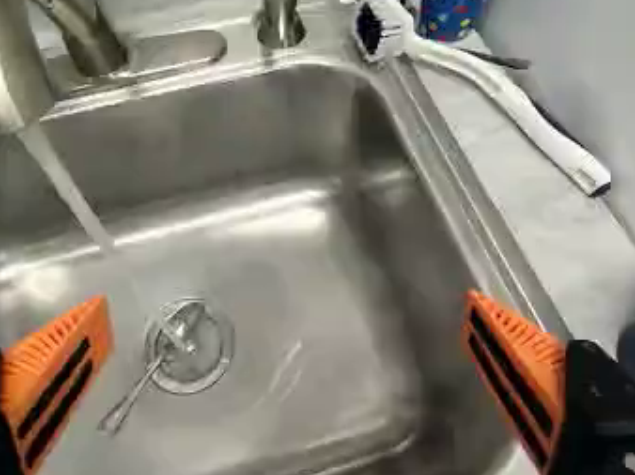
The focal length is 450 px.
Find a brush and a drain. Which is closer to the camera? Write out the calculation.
Brush: pixel (384, 27), depth: about 43.6 cm
Drain: pixel (186, 370), depth: about 53.5 cm
Compare the depths: 43.6 < 53.5
Answer: brush
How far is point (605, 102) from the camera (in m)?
0.369
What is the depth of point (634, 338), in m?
0.309
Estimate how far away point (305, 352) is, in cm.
53.6
